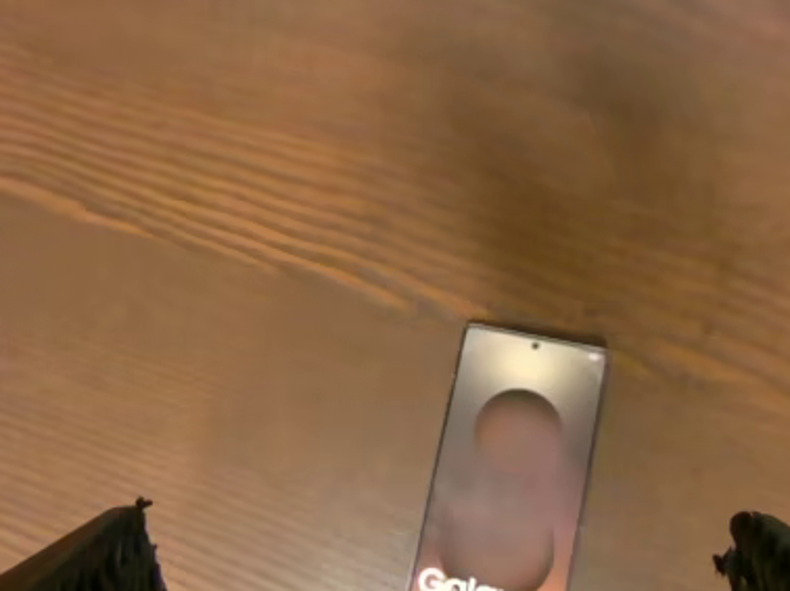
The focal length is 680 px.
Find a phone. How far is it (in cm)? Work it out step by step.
Position in the image: (488, 583)
Opposite edges: (432, 483), (578, 516)
Apparent span = sqrt((578 - 432)^2 + (516 - 483)^2) = 150 px
Physical span: about 7.4 cm
Depth = focal length * physical span / apparent span = 680 * 7.4 / 150 = 33.5 cm
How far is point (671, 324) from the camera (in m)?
0.363
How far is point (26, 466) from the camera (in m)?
0.360
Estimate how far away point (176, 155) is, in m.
0.397
